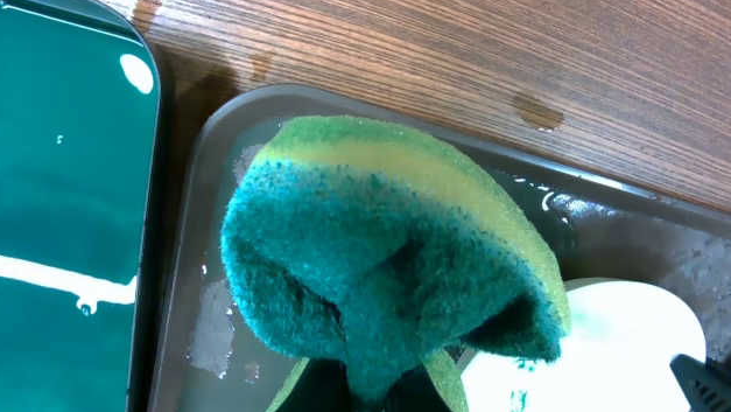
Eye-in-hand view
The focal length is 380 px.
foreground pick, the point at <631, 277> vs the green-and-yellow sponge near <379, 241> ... green-and-yellow sponge near <379, 241>
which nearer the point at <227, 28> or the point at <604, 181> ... point at <227, 28>
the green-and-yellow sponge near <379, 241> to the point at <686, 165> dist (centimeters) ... 25
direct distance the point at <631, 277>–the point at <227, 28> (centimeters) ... 28
